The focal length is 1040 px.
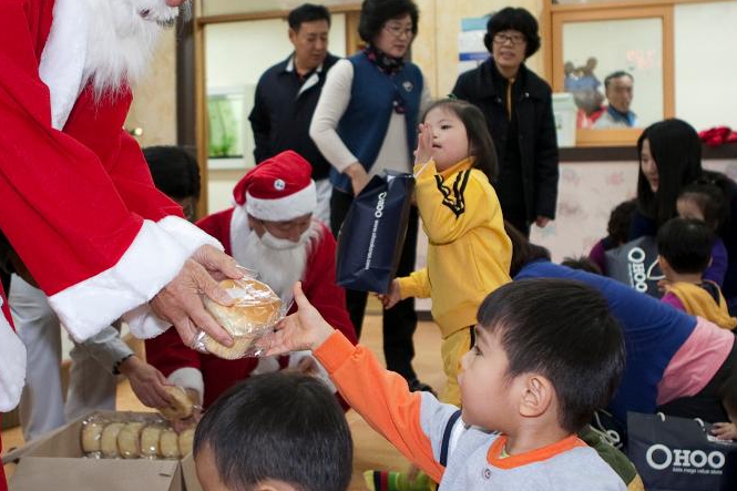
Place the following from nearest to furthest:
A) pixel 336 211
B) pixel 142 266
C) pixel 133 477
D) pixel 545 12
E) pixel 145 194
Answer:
pixel 142 266
pixel 145 194
pixel 133 477
pixel 336 211
pixel 545 12

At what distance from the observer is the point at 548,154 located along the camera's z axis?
4.83 m

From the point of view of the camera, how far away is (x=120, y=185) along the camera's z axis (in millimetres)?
1895

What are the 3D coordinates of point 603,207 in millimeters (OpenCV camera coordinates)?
(1687, -272, 7528)

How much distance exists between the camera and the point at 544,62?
792 cm

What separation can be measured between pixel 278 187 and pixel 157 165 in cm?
39

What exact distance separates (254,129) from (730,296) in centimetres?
230

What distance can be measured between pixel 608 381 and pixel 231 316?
59 cm

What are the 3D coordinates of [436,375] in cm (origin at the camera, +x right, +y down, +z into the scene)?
(34, 65, 522)

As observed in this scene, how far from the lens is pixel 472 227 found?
2.95m

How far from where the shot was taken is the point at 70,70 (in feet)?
5.39

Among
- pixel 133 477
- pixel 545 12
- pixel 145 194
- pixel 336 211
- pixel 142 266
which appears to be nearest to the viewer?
pixel 142 266

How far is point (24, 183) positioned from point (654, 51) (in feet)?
23.1

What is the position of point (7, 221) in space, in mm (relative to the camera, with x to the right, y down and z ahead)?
(-512, -35, 1461)

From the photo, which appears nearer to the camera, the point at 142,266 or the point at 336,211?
the point at 142,266

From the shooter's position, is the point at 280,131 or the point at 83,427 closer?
the point at 83,427

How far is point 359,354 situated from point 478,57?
242 inches

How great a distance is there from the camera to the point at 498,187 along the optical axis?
475 centimetres

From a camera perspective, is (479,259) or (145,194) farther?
(479,259)

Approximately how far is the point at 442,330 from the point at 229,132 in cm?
832

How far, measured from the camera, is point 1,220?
4.80 feet

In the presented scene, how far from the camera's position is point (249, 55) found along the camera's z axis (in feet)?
36.6

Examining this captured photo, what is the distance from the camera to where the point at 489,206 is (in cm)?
294
